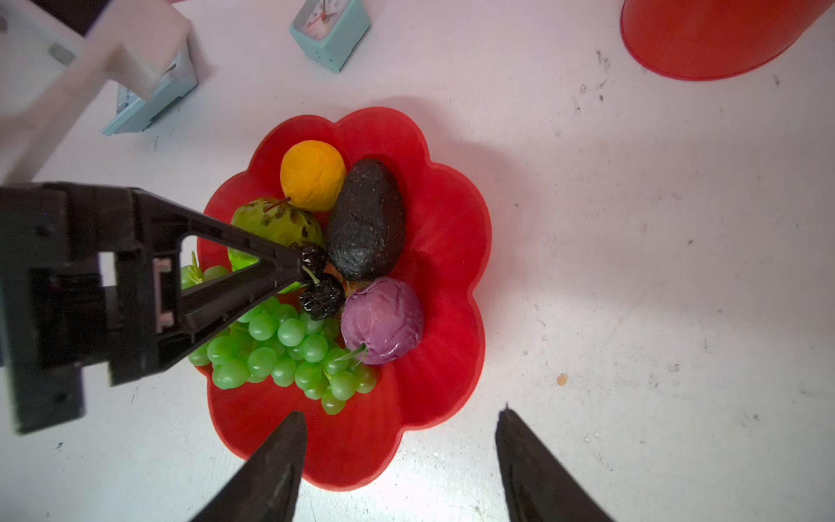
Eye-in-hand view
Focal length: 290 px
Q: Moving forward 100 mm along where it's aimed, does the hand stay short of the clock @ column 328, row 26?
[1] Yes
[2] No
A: 1
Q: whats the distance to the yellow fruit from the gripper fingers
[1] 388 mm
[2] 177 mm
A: 2
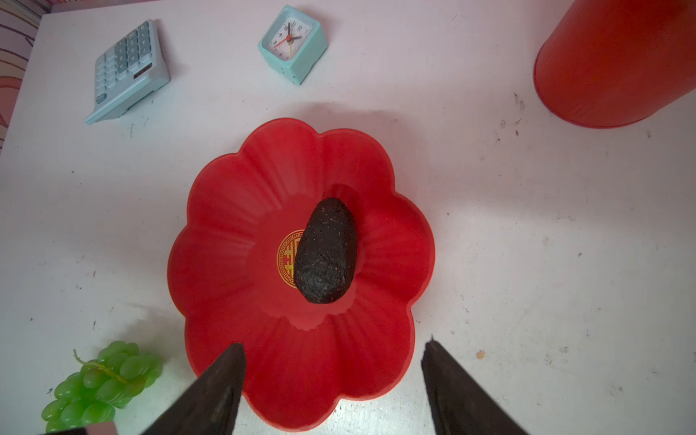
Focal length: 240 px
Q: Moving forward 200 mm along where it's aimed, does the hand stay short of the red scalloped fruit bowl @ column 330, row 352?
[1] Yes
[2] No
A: 2
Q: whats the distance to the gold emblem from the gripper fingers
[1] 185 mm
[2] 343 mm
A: 1
